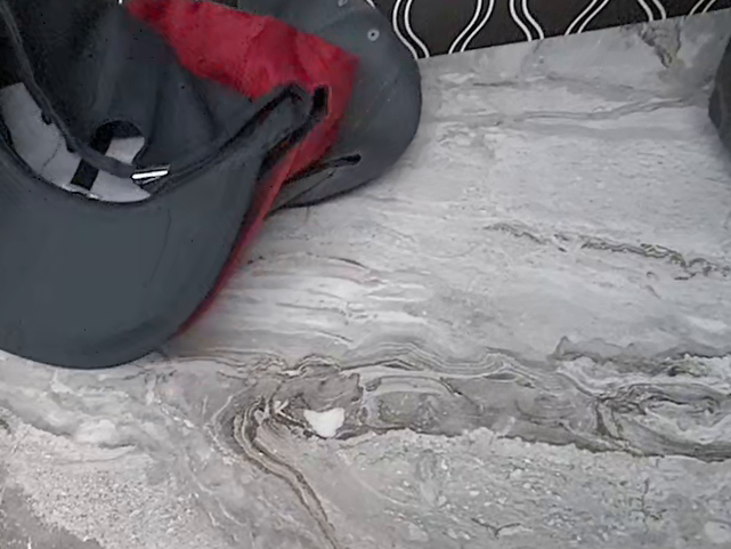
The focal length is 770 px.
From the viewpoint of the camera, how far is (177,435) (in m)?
0.414

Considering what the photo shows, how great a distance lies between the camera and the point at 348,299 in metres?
0.483

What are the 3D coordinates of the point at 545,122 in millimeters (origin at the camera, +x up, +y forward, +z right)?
(90, 594, 110)

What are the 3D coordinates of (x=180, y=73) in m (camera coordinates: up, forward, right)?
(0.116, 0.485, -0.118)

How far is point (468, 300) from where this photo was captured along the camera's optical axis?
0.482m

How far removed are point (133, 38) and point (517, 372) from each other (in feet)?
0.943

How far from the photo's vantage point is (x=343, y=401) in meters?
0.432

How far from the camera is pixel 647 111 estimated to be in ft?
1.951

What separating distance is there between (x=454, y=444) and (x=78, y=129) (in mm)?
263

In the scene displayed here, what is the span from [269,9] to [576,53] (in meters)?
0.225

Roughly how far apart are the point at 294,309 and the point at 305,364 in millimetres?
42

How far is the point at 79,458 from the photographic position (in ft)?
1.319

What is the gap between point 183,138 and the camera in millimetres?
475

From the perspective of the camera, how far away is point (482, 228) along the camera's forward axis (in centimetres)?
52.3

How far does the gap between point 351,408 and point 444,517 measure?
0.076 metres

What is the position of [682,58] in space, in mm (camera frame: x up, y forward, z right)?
(129, 632, 200)

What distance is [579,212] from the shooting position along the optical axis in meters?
0.530
